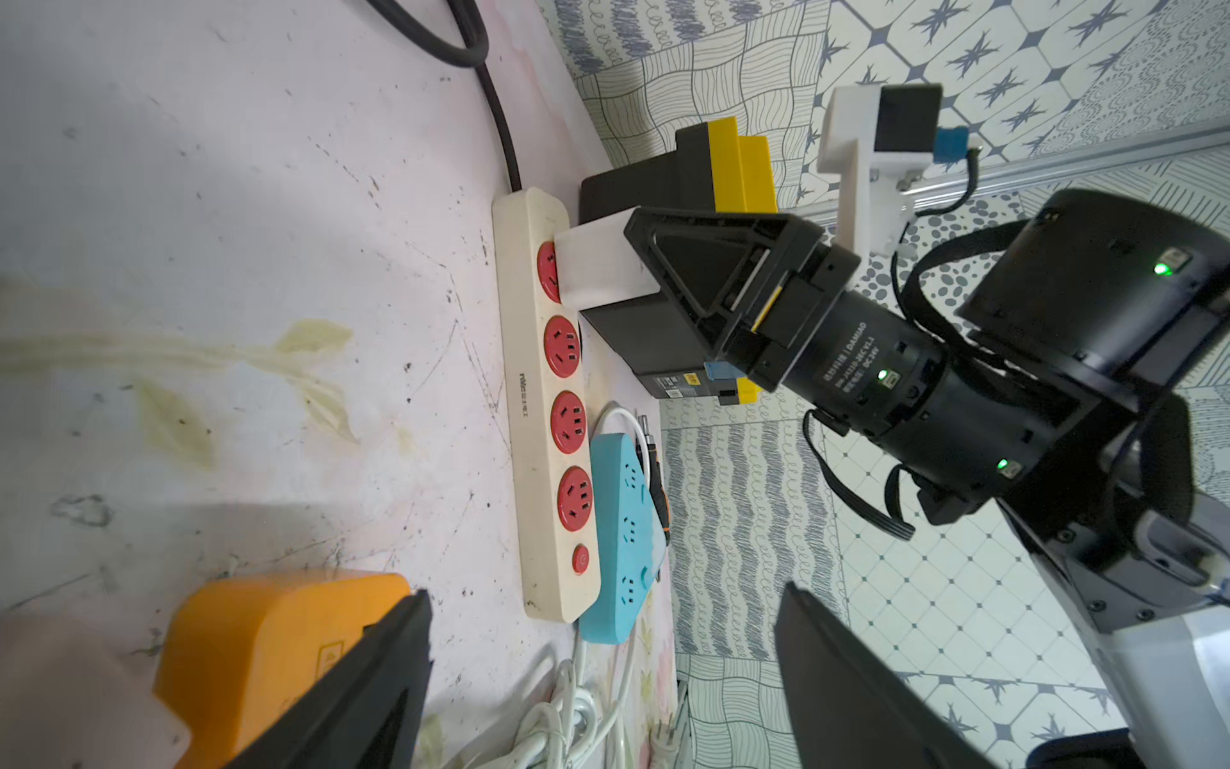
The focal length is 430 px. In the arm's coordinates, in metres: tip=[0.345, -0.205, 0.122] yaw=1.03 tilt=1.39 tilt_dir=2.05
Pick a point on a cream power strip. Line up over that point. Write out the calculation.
Cream power strip: pixel (539, 413)
Where the gripper would land: (348, 623)
Gap right in the image ≈ 0.104 m
Gap up in the image ≈ 0.105 m
Image right, in the arm's axes = (cos(yaw), sin(yaw)) = (cos(1.03), sin(1.03)) = (0.515, 0.857)
Image up, in the arm's axes = (-sin(yaw), cos(yaw)) = (-0.857, 0.515)
Move = gap right * image right + gap up * image up = 0.104 * (0.515, 0.857) + 0.105 * (-0.857, 0.515) = (-0.036, 0.143) m
Goal = tip + move = (0.345, -0.205) + (-0.036, 0.143) = (0.309, -0.062) m
Distance to move = sqrt((-0.036)^2 + 0.143^2) = 0.147 m
Lined up before moving (within 0.02 m)? 0.147 >= 0.02, so no
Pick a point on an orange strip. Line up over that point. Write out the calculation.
Orange strip: pixel (267, 638)
Where the gripper would land: (348, 623)
Gap right in the image ≈ -0.021 m
Gap up in the image ≈ -0.004 m
Image right, in the arm's axes = (cos(yaw), sin(yaw)) = (cos(1.03), sin(1.03)) = (0.515, 0.857)
Image up, in the arm's axes = (-sin(yaw), cos(yaw)) = (-0.857, 0.515)
Move = gap right * image right + gap up * image up = -0.021 * (0.515, 0.857) + (-0.004) * (-0.857, 0.515) = (-0.007, -0.020) m
Goal = tip + move = (0.345, -0.205) + (-0.007, -0.020) = (0.338, -0.225) m
Distance to move = sqrt((-0.007)^2 + (-0.020)^2) = 0.021 m
Lined up before moving (within 0.02 m)? 0.021 >= 0.02, so no
